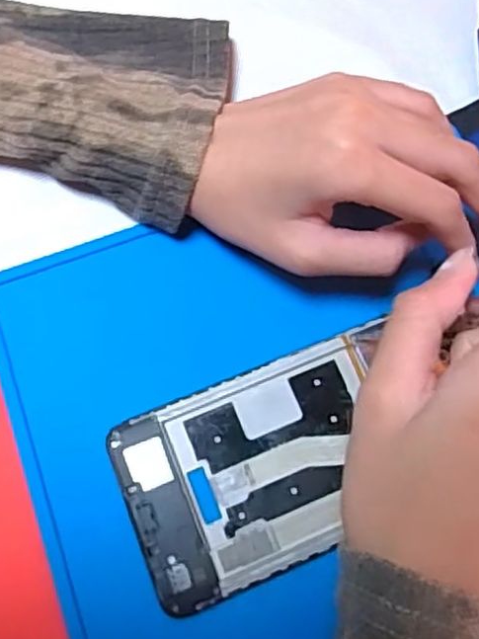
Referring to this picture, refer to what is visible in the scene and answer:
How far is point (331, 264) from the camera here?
257 millimetres

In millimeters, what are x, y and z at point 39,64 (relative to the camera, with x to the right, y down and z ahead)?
(-83, -106, 264)

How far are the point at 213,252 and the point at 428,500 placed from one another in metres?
0.135

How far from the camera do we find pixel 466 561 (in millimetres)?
205

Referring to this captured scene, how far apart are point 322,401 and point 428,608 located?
9.2 cm

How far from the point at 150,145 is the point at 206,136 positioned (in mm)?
23

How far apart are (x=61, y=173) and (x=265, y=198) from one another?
0.307 feet

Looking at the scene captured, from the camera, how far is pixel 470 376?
19.1 centimetres

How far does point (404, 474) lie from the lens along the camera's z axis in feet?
0.682

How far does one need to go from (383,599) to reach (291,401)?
87 mm

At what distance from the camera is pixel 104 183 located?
273mm

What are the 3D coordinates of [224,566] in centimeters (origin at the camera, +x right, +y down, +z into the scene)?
(-0.7, 8.8, 26.4)

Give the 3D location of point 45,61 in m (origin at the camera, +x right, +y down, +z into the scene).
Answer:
(-0.081, -0.108, 0.265)

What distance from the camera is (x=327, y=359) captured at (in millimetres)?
285

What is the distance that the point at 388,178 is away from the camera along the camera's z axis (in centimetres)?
22.9

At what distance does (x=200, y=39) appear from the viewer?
299mm

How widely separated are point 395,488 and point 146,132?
0.514 feet

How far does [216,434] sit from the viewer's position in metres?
0.275
